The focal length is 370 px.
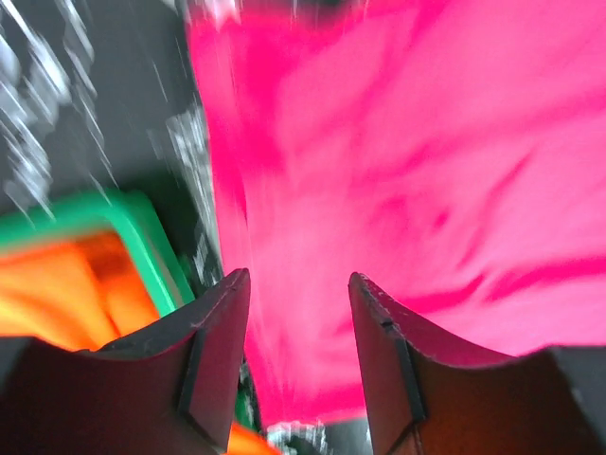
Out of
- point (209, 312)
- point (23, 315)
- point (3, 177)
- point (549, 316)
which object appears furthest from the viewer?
point (549, 316)

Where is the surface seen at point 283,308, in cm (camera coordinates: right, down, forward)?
(-1.6, 5.9, 28.0)

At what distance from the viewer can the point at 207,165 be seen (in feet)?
0.794

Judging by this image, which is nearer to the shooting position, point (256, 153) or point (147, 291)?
point (147, 291)

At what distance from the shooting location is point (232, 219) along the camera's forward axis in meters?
0.253

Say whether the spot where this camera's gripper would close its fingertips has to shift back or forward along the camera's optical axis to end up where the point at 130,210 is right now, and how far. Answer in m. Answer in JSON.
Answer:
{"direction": "forward", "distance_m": 0.039}

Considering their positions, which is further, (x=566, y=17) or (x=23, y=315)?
(x=566, y=17)

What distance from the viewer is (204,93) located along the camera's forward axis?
0.740 feet

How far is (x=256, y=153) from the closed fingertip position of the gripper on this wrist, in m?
0.116

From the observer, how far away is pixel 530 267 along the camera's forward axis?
0.277m

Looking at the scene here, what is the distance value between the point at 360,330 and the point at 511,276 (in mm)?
209

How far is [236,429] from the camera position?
230mm

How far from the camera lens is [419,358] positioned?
0.208 feet

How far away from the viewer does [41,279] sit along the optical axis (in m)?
0.194

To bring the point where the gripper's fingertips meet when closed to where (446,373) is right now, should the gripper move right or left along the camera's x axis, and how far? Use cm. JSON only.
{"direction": "right", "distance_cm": 2.1}

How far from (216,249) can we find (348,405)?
18.0cm

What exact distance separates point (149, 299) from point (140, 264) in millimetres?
25

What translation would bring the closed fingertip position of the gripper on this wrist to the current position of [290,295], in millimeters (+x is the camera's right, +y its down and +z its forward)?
(-9, 29, 127)

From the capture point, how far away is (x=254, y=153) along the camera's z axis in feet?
0.778

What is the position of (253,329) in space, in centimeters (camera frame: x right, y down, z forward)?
(-4.0, 7.6, 28.5)

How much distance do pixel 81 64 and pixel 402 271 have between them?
9.80 inches

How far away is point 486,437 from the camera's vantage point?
0.045m

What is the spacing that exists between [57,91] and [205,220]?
11.8cm

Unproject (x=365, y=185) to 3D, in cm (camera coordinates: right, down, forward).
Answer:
(4.1, -3.1, 24.9)

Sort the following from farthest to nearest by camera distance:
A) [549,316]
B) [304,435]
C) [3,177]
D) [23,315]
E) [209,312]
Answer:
[304,435] > [549,316] > [3,177] > [23,315] > [209,312]

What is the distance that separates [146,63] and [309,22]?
0.328ft

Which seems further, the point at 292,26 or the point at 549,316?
the point at 549,316
